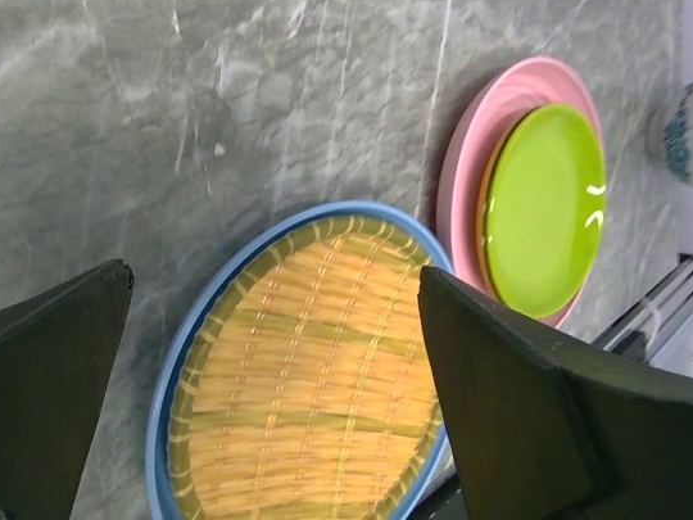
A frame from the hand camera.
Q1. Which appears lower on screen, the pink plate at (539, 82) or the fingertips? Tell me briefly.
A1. The fingertips are lower in the shot.

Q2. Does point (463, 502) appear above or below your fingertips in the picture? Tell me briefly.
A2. Point (463, 502) appears below the fingertips in the picture.

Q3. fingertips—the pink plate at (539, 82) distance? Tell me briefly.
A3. 28.6 centimetres.

